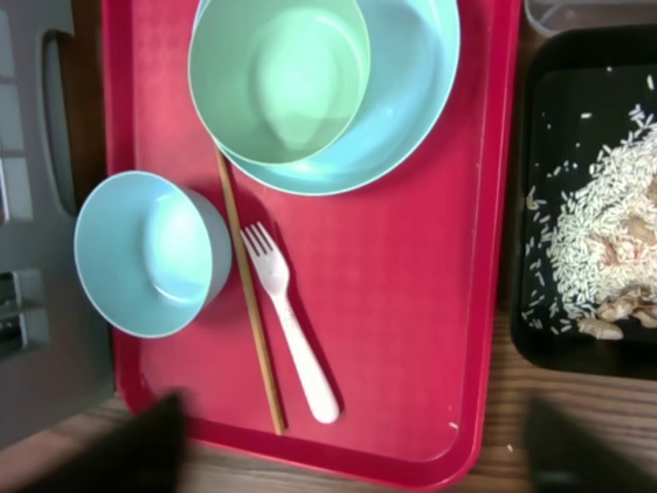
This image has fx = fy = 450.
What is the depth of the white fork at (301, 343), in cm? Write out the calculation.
True size ≈ 15.8 cm
Edges: (254, 225), (332, 421)
Size in the image = √((332 − 254)² + (421 − 225)²) = 211 px
Distance from the camera = focal length × true size / size in the image = 450 × 15.8 / 211 = 33.7 cm
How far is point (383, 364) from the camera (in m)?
0.323
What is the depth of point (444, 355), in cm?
31.0
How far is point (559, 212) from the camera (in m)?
0.278
